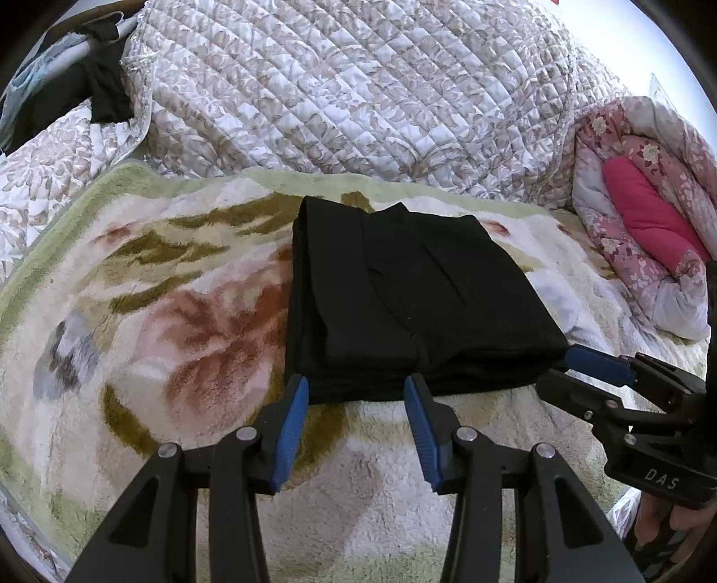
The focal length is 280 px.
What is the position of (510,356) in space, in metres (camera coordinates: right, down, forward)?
(0.100, 0.031, 0.155)

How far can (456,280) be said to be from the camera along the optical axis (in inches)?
8.16

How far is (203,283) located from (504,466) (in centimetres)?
24.7

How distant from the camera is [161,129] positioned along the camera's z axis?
28.9 centimetres

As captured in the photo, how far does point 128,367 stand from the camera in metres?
0.14

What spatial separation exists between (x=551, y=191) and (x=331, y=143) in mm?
481

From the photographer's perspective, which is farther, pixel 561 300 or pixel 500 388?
pixel 561 300

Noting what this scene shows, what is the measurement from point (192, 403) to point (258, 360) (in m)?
0.06

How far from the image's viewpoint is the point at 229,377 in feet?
0.55

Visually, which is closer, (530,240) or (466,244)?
(466,244)

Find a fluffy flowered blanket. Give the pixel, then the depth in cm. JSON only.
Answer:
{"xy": [157, 323], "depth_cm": 17.5}

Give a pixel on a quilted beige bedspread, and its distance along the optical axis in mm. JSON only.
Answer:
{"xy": [358, 99], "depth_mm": 338}

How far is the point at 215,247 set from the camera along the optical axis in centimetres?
24.3

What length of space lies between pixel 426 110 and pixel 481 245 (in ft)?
0.90

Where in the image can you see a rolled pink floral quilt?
(645, 224)

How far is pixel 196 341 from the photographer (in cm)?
18.7

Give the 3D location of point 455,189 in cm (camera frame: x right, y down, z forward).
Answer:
(18.3, -21.5, 44.2)

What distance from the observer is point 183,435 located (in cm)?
13.2

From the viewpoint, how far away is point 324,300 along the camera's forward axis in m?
0.16

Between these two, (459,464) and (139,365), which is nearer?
(459,464)
